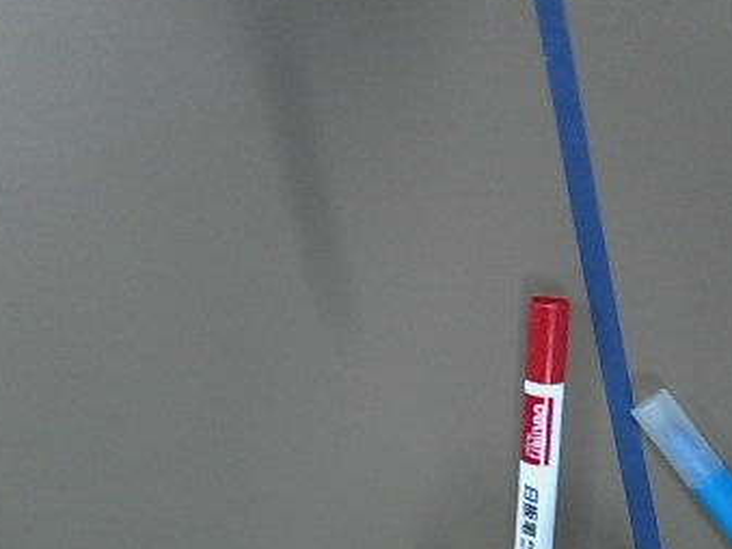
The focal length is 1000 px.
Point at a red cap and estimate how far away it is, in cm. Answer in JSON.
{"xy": [547, 362], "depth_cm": 37.4}
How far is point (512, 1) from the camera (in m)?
0.36
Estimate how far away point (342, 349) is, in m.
0.42
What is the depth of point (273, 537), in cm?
46.0
